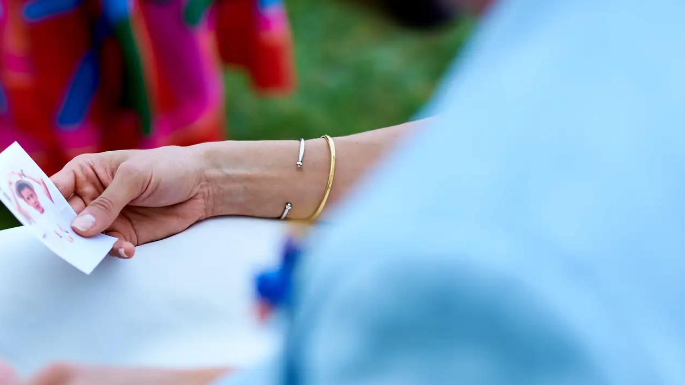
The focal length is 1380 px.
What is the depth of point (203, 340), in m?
0.809
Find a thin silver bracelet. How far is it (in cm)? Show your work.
Location: (297, 166)
Opposite edges: (284, 218), (303, 138)
Size in pixels = sqrt((303 - 284)^2 + (218 - 138)^2) = 82 px
Actual size ≈ 5.2 cm
Depth = focal length * actual size / size in pixels = 1380 * 5.2 / 82 = 87.5 cm
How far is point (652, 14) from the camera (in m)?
0.559
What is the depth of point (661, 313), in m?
0.523
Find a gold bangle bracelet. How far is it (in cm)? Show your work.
Location: (330, 179)
Opposite edges: (317, 218), (332, 138)
Size in pixels = sqrt((332 - 317)^2 + (218 - 138)^2) = 81 px
Actual size ≈ 5.2 cm
Depth = focal length * actual size / size in pixels = 1380 * 5.2 / 81 = 88.6 cm
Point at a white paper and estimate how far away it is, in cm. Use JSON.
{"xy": [42, 208], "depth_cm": 82.0}
